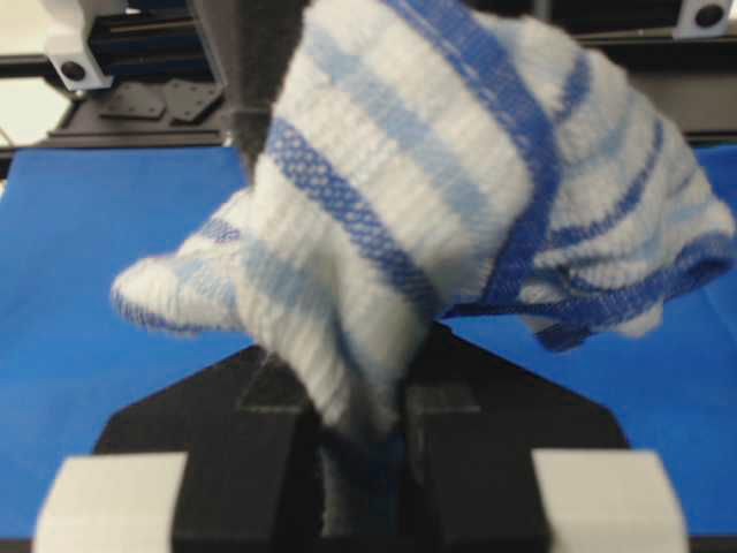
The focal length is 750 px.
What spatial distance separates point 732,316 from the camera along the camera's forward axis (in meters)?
0.482

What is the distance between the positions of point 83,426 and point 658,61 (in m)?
0.658

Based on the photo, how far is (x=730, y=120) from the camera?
0.685 meters

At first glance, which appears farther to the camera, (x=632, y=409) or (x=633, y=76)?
(x=633, y=76)

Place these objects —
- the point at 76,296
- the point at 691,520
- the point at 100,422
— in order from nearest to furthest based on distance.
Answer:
1. the point at 691,520
2. the point at 100,422
3. the point at 76,296

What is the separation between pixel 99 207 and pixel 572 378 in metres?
0.397

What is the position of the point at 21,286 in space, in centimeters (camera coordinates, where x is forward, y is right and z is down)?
(54.5, -25.0, -0.1)

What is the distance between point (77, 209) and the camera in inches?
24.12

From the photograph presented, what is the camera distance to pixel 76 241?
0.581 meters

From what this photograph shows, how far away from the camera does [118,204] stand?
614 mm

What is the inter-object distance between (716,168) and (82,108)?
60.6cm

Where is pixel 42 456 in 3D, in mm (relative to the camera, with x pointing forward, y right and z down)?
(432, -186, 98)

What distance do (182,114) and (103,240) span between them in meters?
0.218

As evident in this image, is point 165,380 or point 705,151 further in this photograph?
point 705,151

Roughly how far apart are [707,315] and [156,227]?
40.5 centimetres

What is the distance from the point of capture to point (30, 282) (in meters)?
0.547

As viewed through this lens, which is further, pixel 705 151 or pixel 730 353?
pixel 705 151

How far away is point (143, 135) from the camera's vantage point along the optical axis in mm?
714

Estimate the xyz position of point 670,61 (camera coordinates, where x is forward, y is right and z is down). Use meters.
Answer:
(0.773, 0.317, -0.234)

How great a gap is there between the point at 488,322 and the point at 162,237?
0.260 metres

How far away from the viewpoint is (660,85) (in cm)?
74.0

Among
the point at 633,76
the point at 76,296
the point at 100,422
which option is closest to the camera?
the point at 100,422

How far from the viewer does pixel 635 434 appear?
0.420 m
